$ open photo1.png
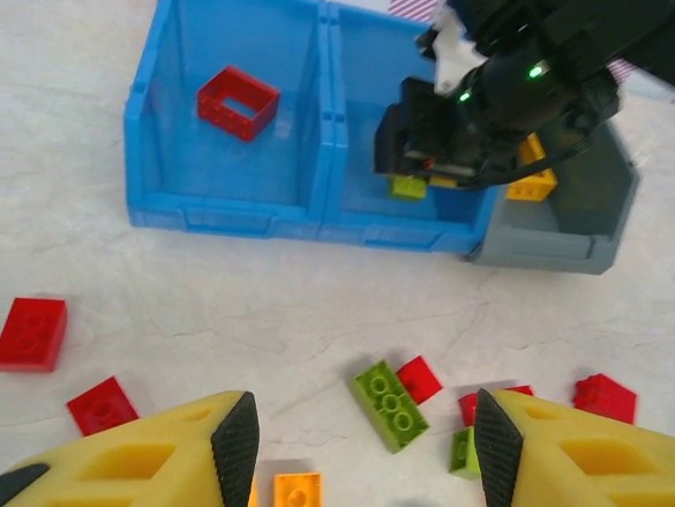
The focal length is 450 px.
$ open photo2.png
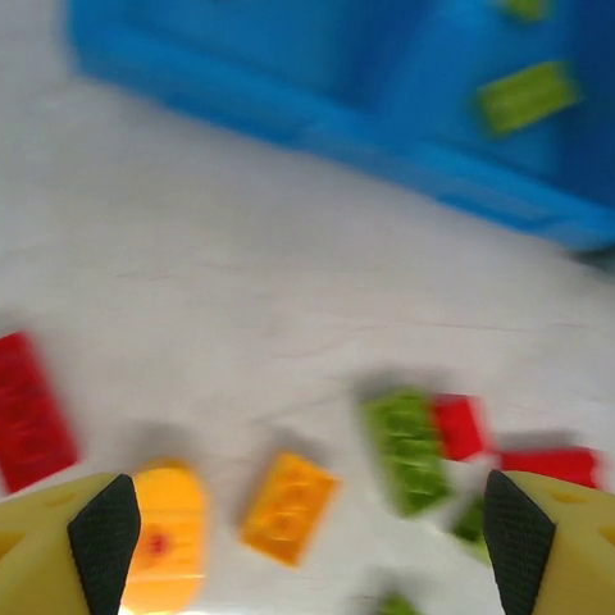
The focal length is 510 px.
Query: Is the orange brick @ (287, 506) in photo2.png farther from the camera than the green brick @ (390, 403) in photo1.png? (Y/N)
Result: N
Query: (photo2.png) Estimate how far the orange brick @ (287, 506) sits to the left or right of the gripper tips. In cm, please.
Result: Left by 0.9 cm
